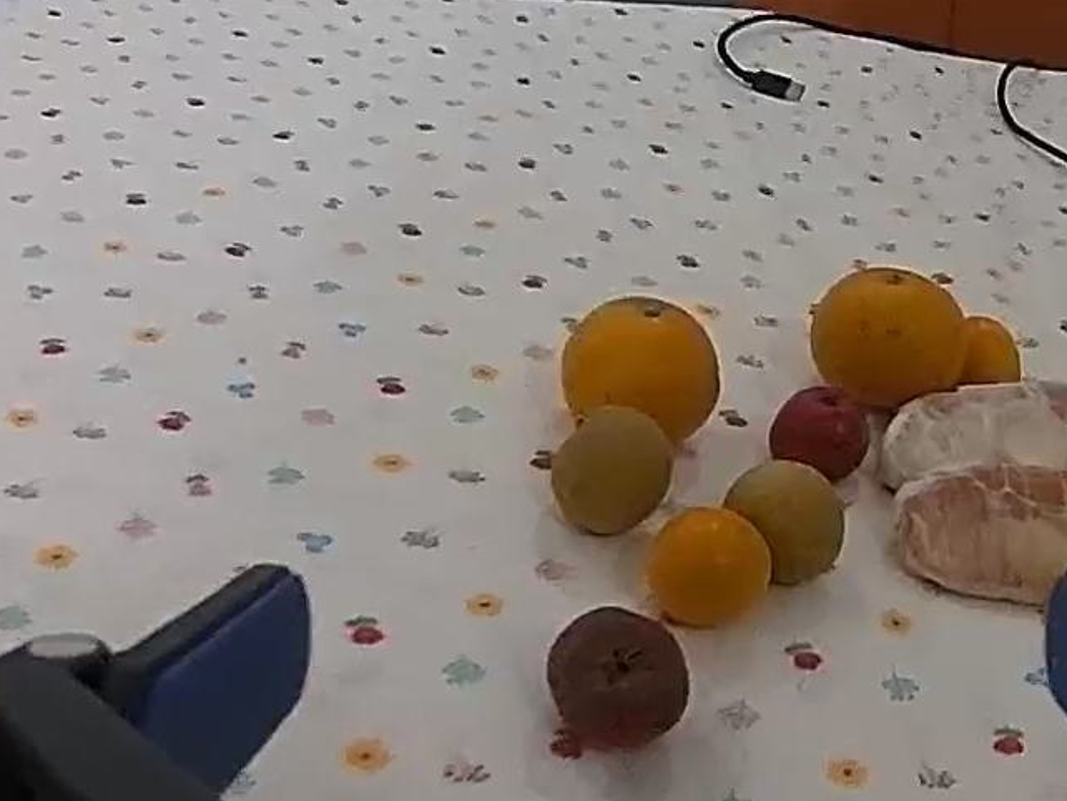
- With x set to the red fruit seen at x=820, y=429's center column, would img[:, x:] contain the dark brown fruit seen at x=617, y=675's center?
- no
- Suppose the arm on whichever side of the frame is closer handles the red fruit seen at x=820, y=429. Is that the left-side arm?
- no
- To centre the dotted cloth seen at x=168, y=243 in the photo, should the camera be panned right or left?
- left
